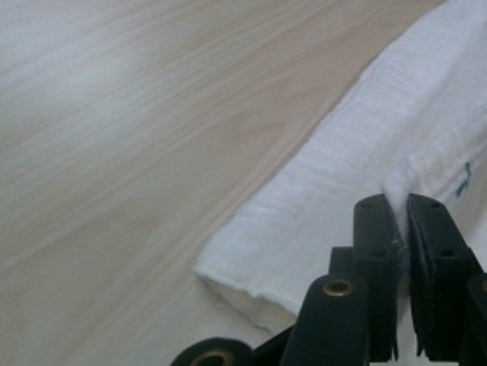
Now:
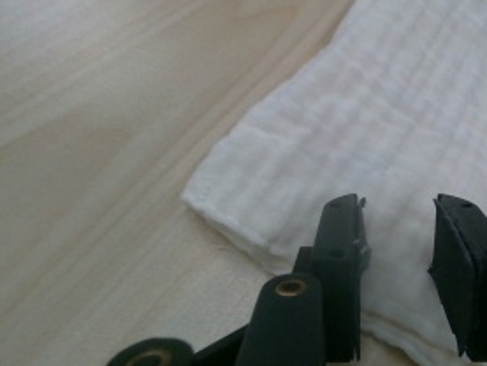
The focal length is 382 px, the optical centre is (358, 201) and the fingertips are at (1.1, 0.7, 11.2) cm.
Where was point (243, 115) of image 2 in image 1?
[240, 206]
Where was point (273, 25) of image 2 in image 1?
[266, 138]
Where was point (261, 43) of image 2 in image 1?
[256, 151]
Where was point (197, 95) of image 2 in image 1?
[208, 192]
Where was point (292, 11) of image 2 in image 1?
[281, 127]
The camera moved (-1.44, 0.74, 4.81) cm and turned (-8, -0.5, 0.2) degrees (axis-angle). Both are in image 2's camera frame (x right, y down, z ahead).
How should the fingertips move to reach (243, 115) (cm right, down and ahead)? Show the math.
Same point in image 1: (240, 206)
Lens distortion: small
Without the rotation = (240, 206) rotated by (8, 0.5, -0.2) degrees = (243, 153)
Parallax in y = 153 - 115 = 38 px
Pixels from centre = 153 - 201 = -48 px
Depth = (focal length × move down - pixels from centre × move ahead) / parallax = (382 × 0.74 - (-48) × 4.81) / 38 = (282.68 - (-230.88)) / 38 = 513.56 / 38 = 13.5 cm
Right of the camera = (x - centre x) × depth / focal length = (243 - 358) × 13.5 / 382 = -4.1 cm
Down from the camera = (y - centre y) × depth / focal length = (115 - 201) × 13.5 / 382 = -3.0 cm
Offset = (right, down, depth) - fingertips = (-4.1, -3.0, 13.5) - (1.1, 0.7, 11.2) = (-5.2, -3.7, 2.3) cm
Would the fingertips close on that exact spot? no
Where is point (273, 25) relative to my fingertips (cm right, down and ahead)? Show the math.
Same point in image 1: (266, 138)
Lens distortion: small
Without the rotation = (266, 138) rotated by (8, 0.5, -0.2) degrees = (266, 82)
Parallax in y = 82 - 25 = 57 px
Pixels from centre = 82 - 201 = -119 px
Depth = (focal length × move down - pixels from centre × move ahead) / parallax = (382 × 0.74 - (-119) × 4.81) / 57 = (282.68 - (-572.39)) / 57 = 855.07 / 57 = 15.0 cm
Right of the camera = (x - centre x) × depth / focal length = (273 - 358) × 15.0 / 382 = -3.3 cm
Down from the camera = (y - centre y) × depth / focal length = (25 - 201) × 15.0 / 382 = -6.9 cm
Offset = (right, down, depth) - fingertips = (-3.3, -6.9, 15.0) - (1.1, 0.7, 11.2) = (-4.4, -7.6, 3.8) cm
Would the fingertips close on that exact spot? no
